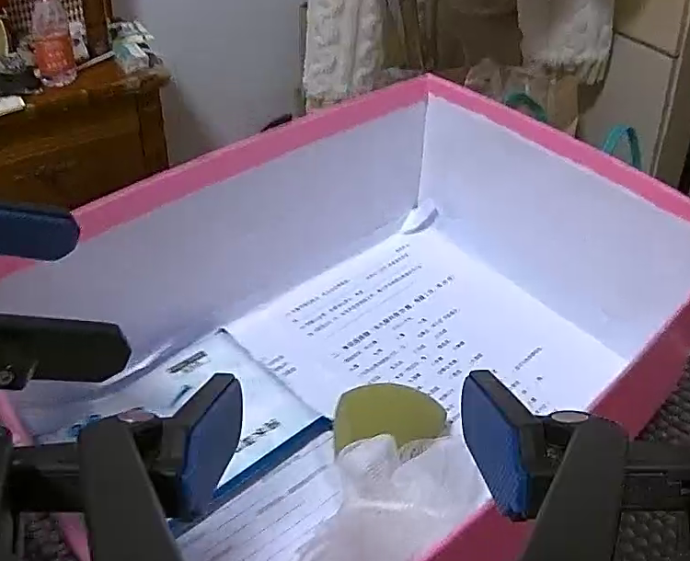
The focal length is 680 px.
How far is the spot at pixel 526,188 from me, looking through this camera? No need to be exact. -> 14 inches
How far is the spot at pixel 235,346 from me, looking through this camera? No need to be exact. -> 14 inches
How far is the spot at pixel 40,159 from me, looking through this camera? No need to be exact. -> 40 inches
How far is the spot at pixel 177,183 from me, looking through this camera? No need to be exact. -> 12 inches
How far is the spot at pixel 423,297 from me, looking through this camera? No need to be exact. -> 16 inches
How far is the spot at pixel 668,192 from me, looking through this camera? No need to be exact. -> 12 inches
